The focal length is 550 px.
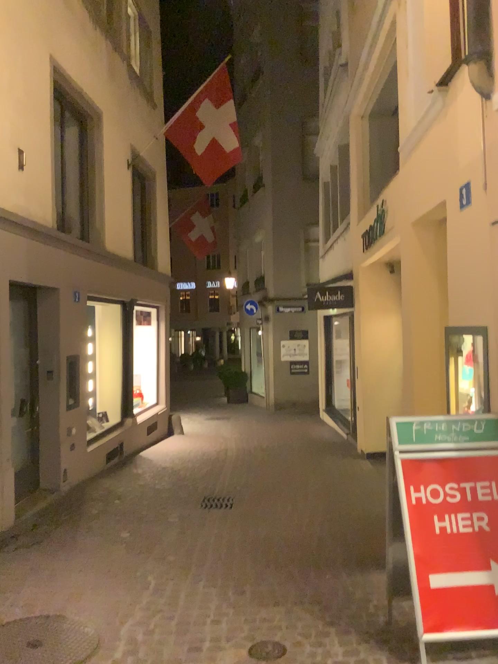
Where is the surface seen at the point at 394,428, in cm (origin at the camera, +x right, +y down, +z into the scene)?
(80, 57, 303)

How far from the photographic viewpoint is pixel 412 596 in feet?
9.00

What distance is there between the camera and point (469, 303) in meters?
3.77

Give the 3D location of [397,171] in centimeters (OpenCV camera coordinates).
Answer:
(133, -137, 493)

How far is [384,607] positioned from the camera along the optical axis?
3207 mm

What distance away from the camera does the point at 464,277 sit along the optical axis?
3.75m

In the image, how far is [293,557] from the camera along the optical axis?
419 cm

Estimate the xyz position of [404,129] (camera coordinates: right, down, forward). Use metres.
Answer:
(1.30, -1.61, 4.57)

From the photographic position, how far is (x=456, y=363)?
4008mm

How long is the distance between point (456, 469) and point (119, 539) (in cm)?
300

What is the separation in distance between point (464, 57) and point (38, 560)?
177 inches

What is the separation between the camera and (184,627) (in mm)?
3064

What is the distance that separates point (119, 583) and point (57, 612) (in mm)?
520

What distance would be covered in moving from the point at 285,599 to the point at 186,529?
1728 mm

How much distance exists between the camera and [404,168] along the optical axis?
190 inches

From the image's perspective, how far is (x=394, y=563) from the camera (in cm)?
347
